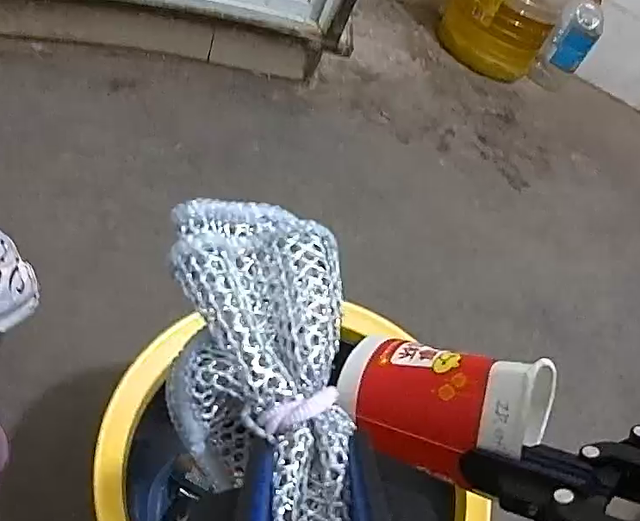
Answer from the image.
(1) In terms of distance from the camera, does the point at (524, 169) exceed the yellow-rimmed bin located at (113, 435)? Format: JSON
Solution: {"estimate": true}
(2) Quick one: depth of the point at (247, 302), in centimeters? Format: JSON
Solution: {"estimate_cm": 11.3}
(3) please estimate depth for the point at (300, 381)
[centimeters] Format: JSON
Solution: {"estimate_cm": 11.6}
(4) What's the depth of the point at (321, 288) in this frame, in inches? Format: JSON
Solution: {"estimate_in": 5.1}
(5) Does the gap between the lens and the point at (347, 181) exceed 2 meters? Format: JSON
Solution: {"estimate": false}
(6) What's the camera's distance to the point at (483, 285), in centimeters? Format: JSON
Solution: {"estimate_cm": 85.1}
